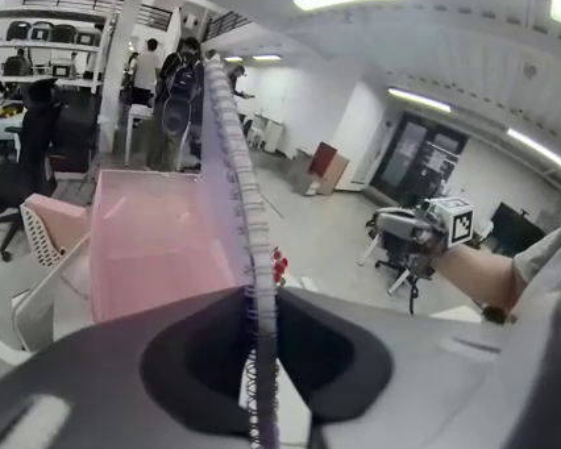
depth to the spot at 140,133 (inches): 99.0
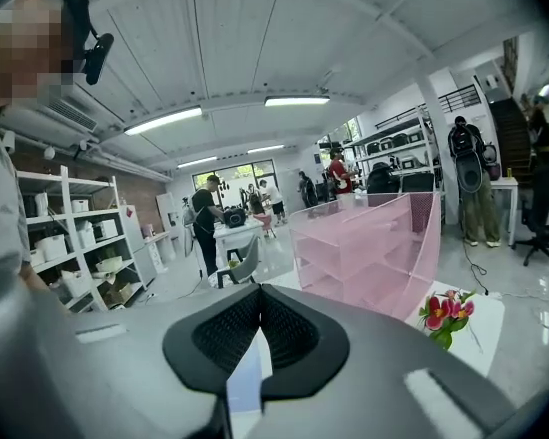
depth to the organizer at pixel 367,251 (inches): 11.8
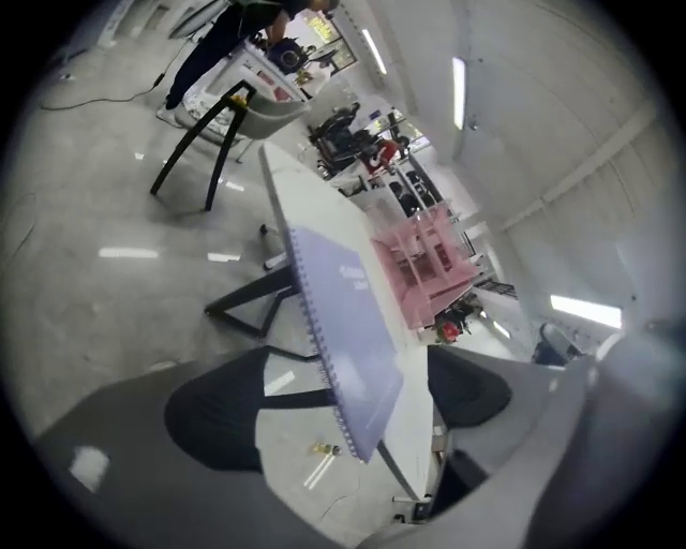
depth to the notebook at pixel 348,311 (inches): 7.8
